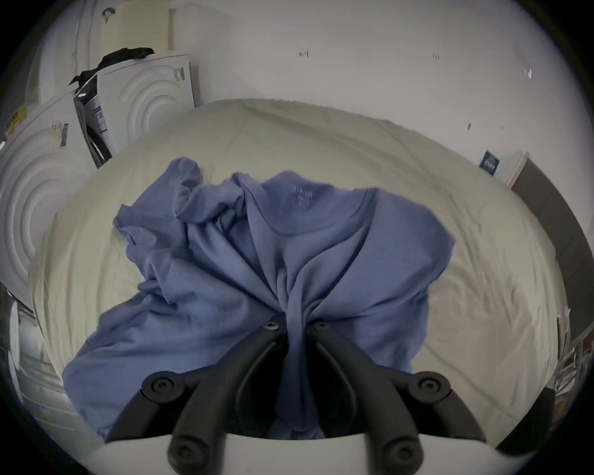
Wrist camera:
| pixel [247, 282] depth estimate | 125 mm |
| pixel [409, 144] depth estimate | 422 mm |
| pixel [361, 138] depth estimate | 355 mm |
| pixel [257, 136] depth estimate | 309 mm |
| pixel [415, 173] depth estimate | 279 mm |
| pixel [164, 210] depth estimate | 165 mm |
